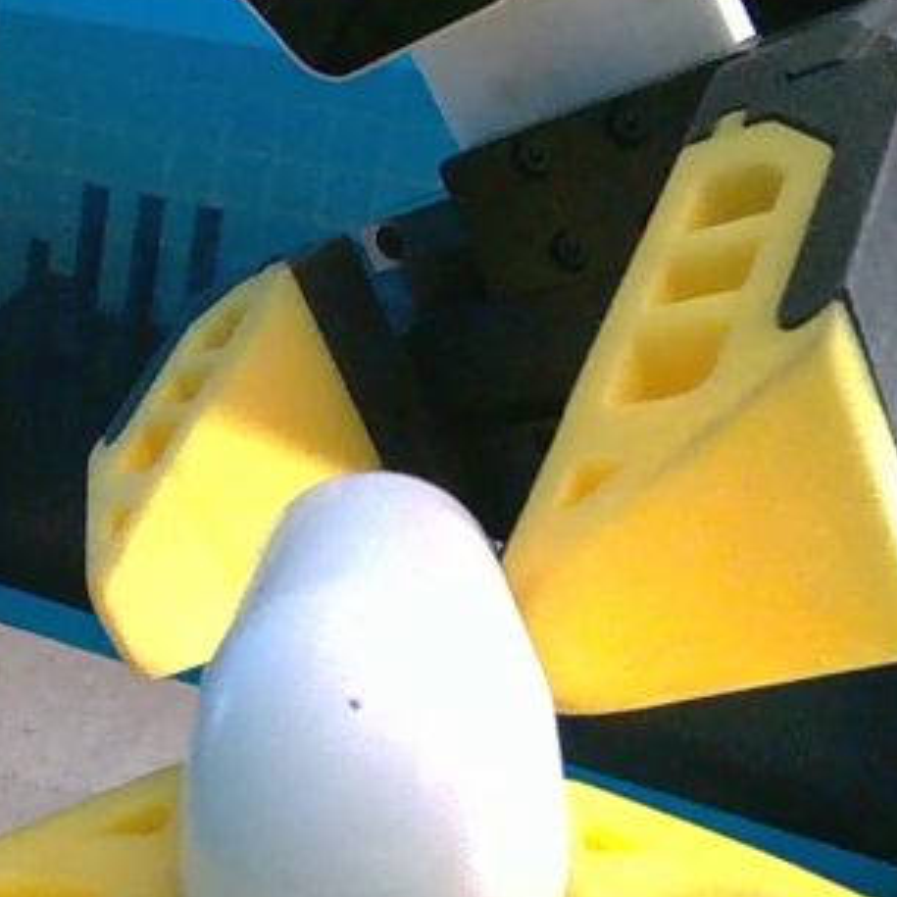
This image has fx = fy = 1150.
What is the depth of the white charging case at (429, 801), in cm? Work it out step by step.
Physical size ≈ 2.0 cm
Opposite edges: (183, 801), (563, 801)
Size in pixels = 563 − 183 = 380 px
Depth = focal length × physical size ÷ size in pixels = 1150 × 2.0 ÷ 380 = 6.1 cm
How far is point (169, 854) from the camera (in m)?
0.072
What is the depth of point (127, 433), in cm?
17.0
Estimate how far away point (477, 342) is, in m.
0.188
